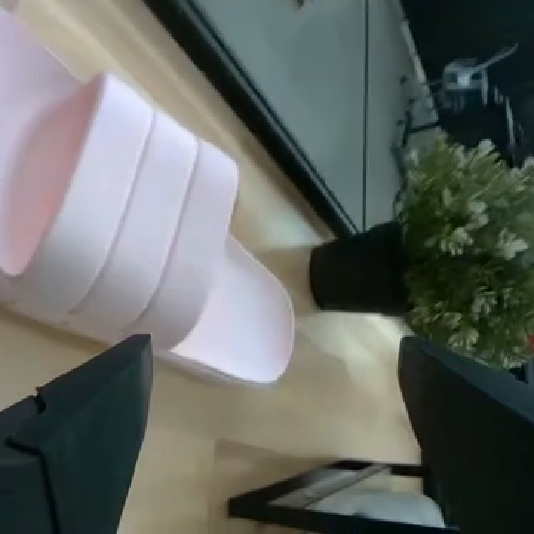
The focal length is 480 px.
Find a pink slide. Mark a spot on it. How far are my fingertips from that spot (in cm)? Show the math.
Where the fingertips would meet: at (279, 356), depth ≈ 11.0 cm
Pink slide: at (70, 195), depth ≈ 15.7 cm
Ahead = object depth - fingertip depth = 15.7 - 11.0 = 4.7 cm
Right of the fingertips ≈ -6.4 cm
Down from the fingertips ≈ -4.4 cm
Straight-line distance = √(ahead² + right² + down²) = √(4.7² + (-6.4)² + (-4.4)²) = 9.1 cm
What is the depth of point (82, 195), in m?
0.16
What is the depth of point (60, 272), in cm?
16.2
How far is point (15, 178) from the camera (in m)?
0.16
